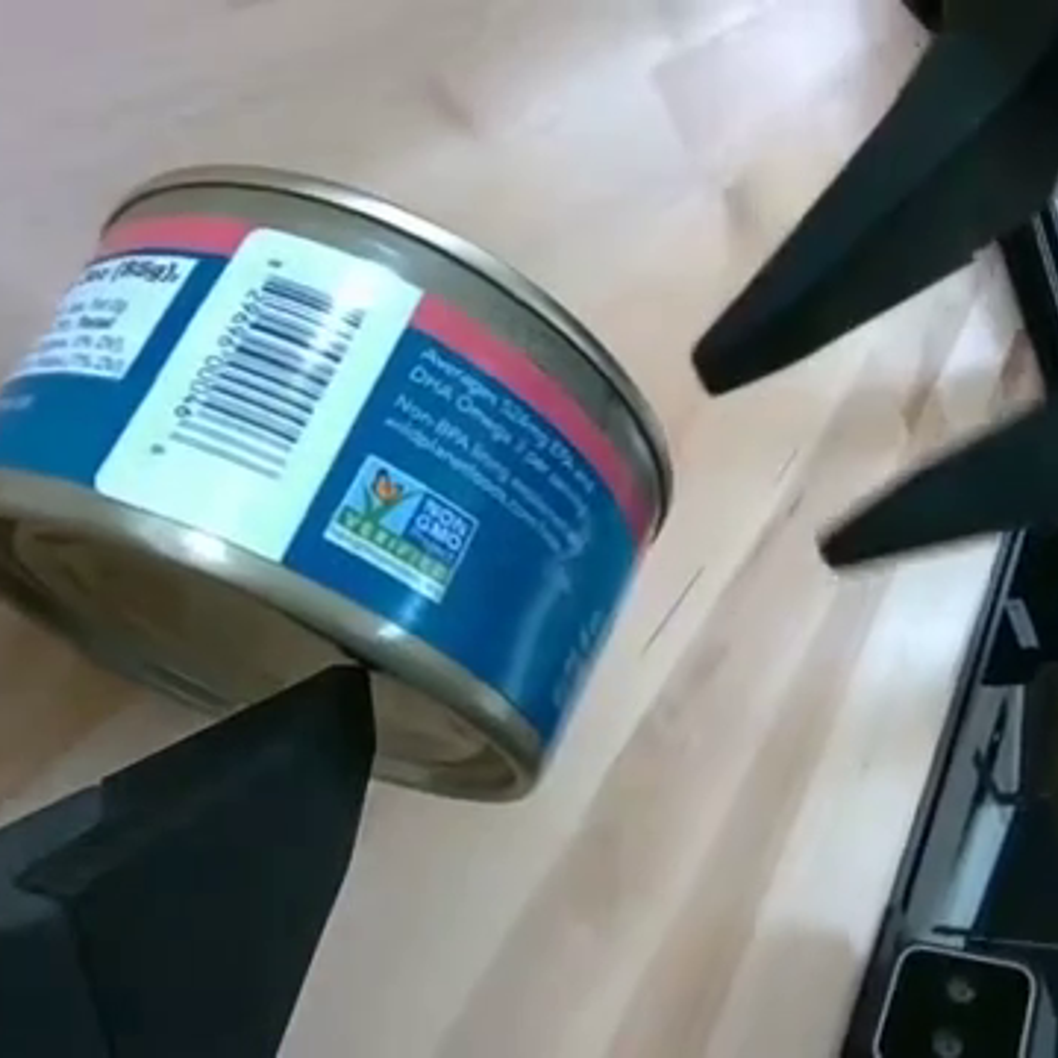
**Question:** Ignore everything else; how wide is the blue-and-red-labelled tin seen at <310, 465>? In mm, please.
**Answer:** 69mm

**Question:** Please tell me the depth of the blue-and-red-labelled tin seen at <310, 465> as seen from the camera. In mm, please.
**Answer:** 91mm

